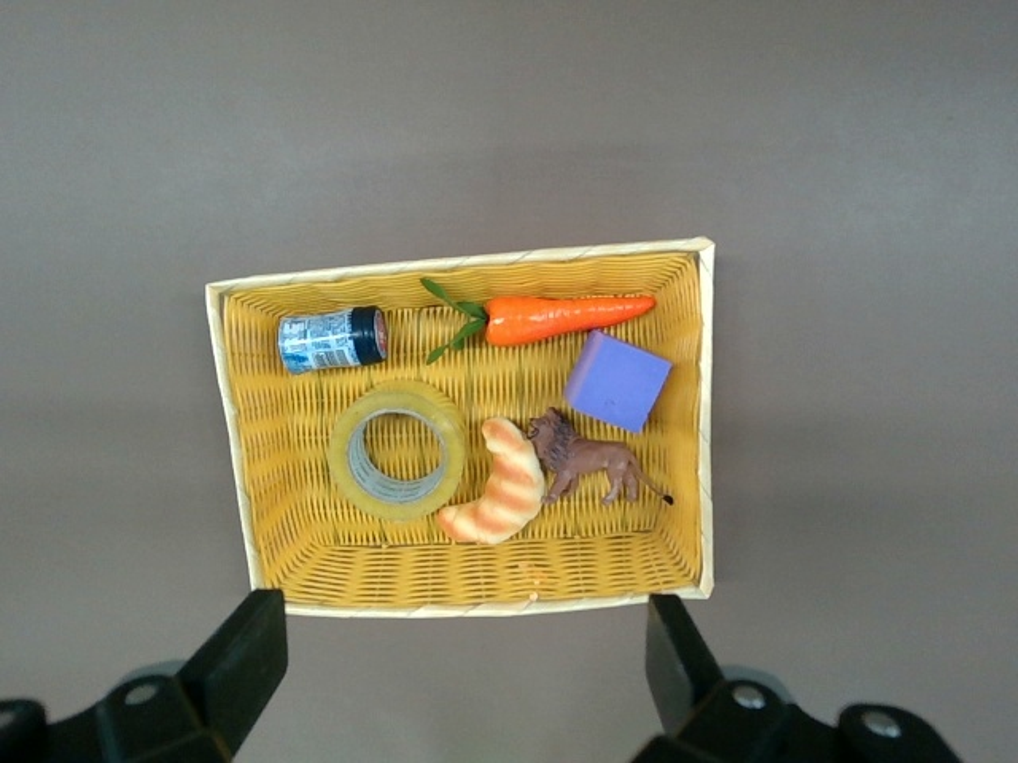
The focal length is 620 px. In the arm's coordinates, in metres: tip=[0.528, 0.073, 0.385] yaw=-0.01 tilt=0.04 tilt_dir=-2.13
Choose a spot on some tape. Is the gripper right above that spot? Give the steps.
Tape: pixel (384, 496)
Spot straight below the gripper: (505, 386)
Gap right in the picture ≈ -0.103 m
Gap up in the picture ≈ -0.087 m
Picture right, in the arm's axes = (cos(yaw), sin(yaw)) = (cos(-0.01), sin(-0.01)) = (1.000, -0.010)
Picture up, in the arm's axes = (-sin(yaw), cos(yaw)) = (0.010, 1.000)
Move = gap right * picture right + gap up * picture up = -0.103 * (1.000, -0.010) + (-0.087) * (0.010, 1.000) = (-0.104, -0.086) m
Target = tip + move = (0.528, 0.073) + (-0.104, -0.086) = (0.424, -0.013) m
Distance to move = sqrt((-0.104)^2 + (-0.086)^2) = 0.135 m
Lined up (within 0.02 m)? 0.135 >= 0.02, so no
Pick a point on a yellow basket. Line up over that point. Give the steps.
Yellow basket: pixel (341, 563)
Spot straight below the gripper: (505, 386)
Gap right in the picture ≈ -0.149 m
Gap up in the picture ≈ -0.158 m
Picture right, in the arm's axes = (cos(yaw), sin(yaw)) = (cos(-0.01), sin(-0.01)) = (1.000, -0.010)
Picture up, in the arm's axes = (-sin(yaw), cos(yaw)) = (0.010, 1.000)
Move = gap right * picture right + gap up * picture up = -0.149 * (1.000, -0.010) + (-0.158) * (0.010, 1.000) = (-0.151, -0.157) m
Target = tip + move = (0.528, 0.073) + (-0.151, -0.157) = (0.377, -0.084) m
Distance to move = sqrt((-0.151)^2 + (-0.157)^2) = 0.218 m
Already lined up (within 0.02 m)? 0.218 >= 0.02, so no
